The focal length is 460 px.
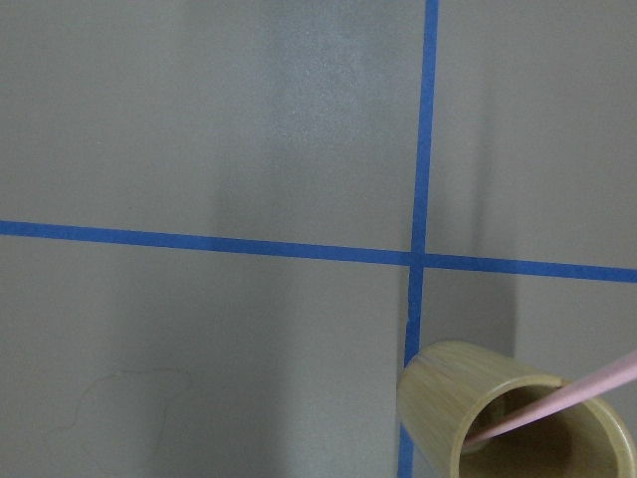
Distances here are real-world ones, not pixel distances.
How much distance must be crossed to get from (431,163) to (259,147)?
127 mm

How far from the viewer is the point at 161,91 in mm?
339

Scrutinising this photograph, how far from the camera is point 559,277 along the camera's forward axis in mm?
334

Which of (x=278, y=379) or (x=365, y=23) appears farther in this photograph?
(x=365, y=23)

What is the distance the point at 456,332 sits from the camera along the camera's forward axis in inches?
12.93

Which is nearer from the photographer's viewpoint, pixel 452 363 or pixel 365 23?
pixel 452 363

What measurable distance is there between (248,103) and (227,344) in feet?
0.58

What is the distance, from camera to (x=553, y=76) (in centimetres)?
34.7

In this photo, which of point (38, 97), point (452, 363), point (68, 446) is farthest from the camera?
point (38, 97)

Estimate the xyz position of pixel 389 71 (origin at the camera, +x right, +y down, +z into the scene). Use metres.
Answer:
(0.052, -0.125, 0.345)

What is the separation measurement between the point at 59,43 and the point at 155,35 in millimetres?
72

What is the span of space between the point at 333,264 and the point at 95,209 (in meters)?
0.18

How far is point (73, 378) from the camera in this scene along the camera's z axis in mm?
320

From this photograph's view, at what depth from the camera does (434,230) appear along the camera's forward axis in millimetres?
335

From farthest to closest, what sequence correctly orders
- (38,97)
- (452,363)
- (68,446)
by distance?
1. (38,97)
2. (68,446)
3. (452,363)

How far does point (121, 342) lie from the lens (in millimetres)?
323

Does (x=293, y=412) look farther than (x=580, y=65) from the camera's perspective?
No

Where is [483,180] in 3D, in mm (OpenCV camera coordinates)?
(120, -42, 339)

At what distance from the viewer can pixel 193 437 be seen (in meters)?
0.32

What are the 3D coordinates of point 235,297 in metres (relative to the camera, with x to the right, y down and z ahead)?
(-0.060, 0.043, 0.328)

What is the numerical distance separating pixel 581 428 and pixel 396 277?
0.477 ft

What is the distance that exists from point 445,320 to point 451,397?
0.11 meters

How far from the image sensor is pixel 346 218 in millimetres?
334
